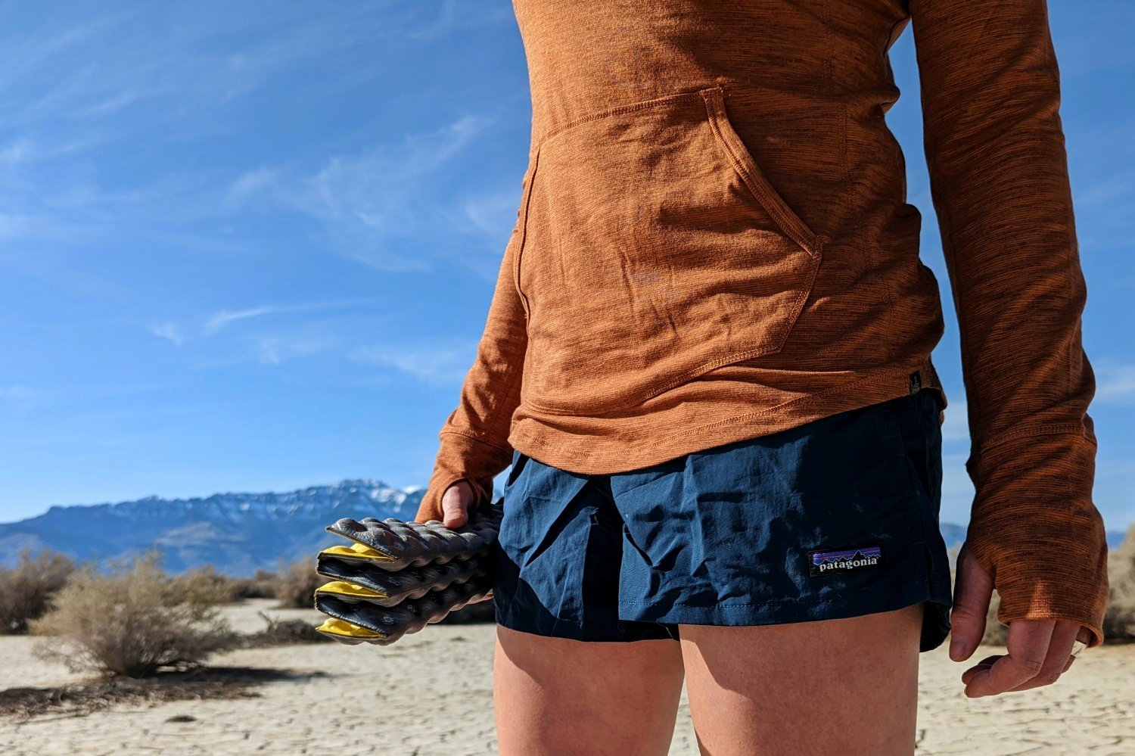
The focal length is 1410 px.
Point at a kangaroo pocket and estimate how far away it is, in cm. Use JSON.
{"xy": [653, 254], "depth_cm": 116.6}
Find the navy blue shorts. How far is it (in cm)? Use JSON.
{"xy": [735, 533], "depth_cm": 108.4}
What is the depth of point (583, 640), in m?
1.206
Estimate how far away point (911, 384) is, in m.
1.126
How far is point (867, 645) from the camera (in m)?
1.060
